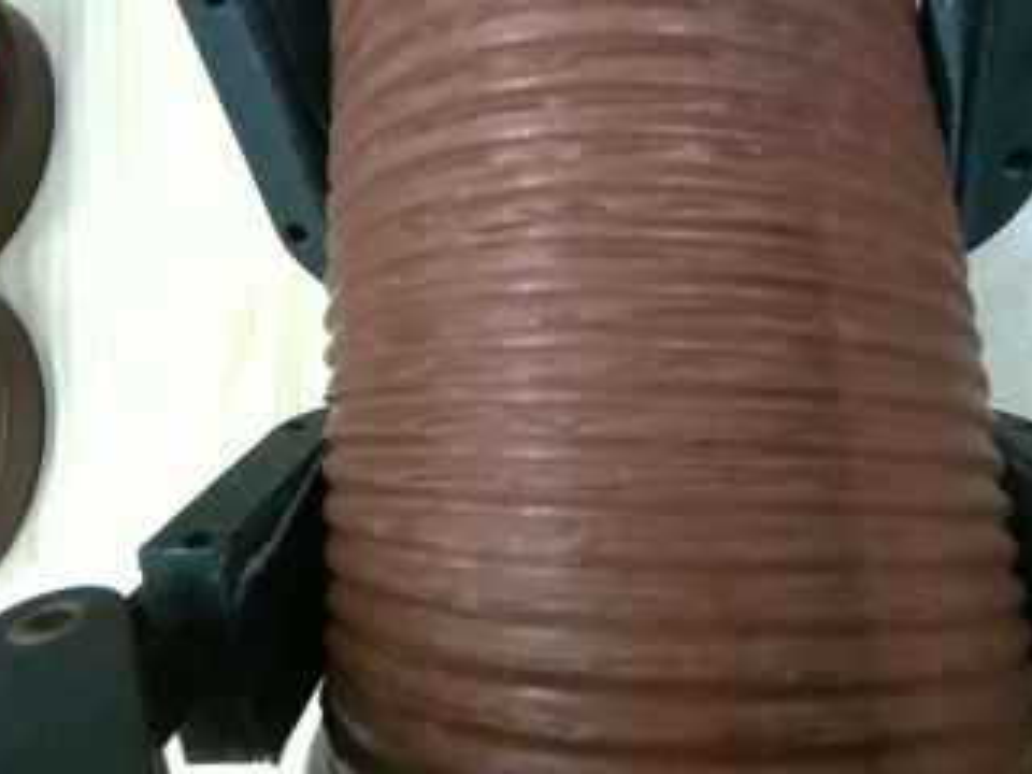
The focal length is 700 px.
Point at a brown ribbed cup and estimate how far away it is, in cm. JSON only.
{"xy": [669, 401], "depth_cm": 5.2}
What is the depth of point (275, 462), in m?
0.07
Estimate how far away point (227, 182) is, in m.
0.20
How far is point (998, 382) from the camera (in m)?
0.14
